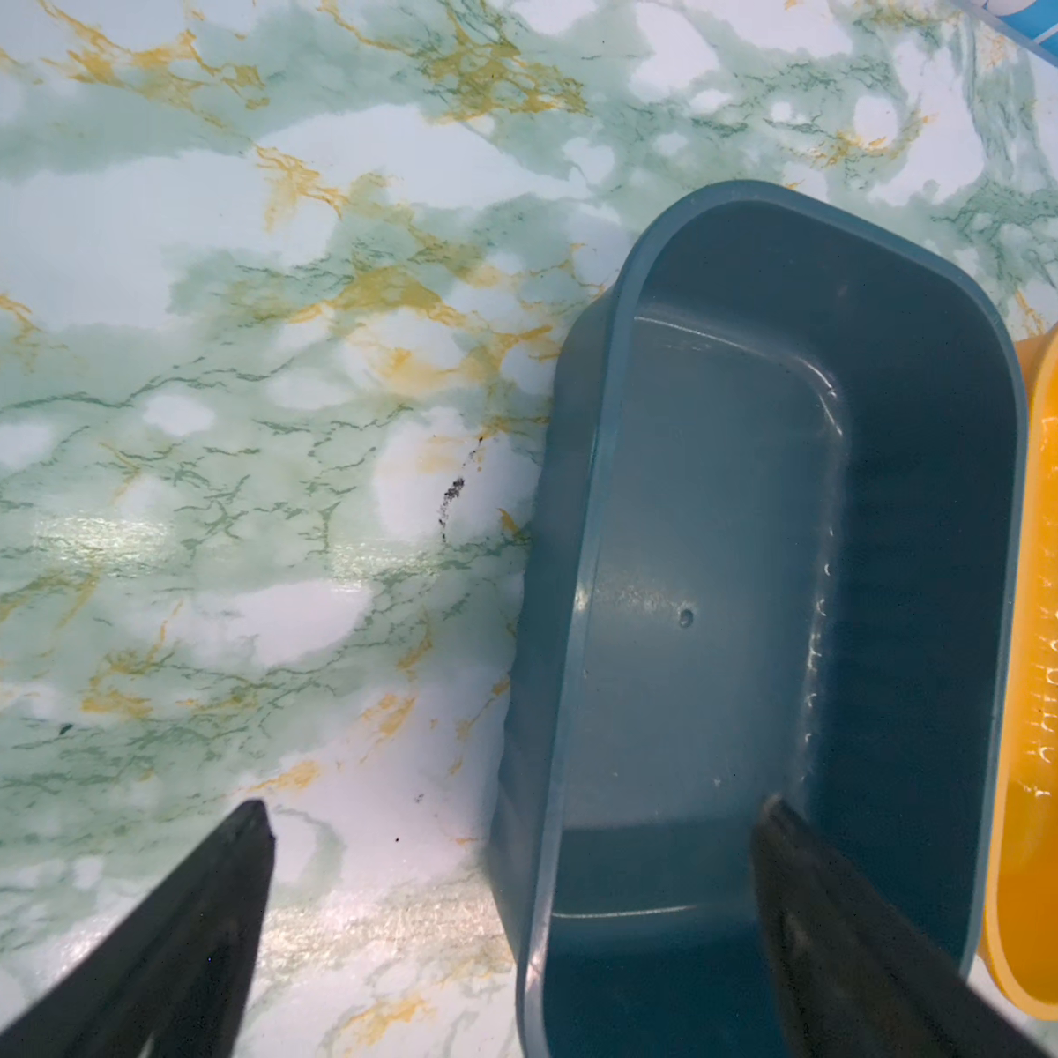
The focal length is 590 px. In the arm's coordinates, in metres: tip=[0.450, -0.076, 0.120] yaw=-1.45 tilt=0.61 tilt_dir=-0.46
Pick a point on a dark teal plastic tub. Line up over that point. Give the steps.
Dark teal plastic tub: at (774, 526)
Where the gripper would land: (383, 672)
Gap right in the image ≈ 0.157 m
Gap up in the image ≈ 0.042 m
Image right, in the arm's axes = (cos(yaw), sin(yaw)) = (cos(-1.45), sin(-1.45)) = (0.121, -0.993)
Image up, in the arm's axes = (-sin(yaw), cos(yaw)) = (0.993, 0.121)
Move = gap right × image right + gap up × image up = 0.157 × (0.121, -0.993) + 0.042 × (0.993, 0.121) = (0.061, -0.151) m
Target = tip + move = (0.450, -0.076) + (0.061, -0.151) = (0.511, -0.227) m
Distance to move = √(0.061² + (-0.151)²) = 0.163 m
Already lined up (within 0.02 m)? 0.163 ≥ 0.02, so no
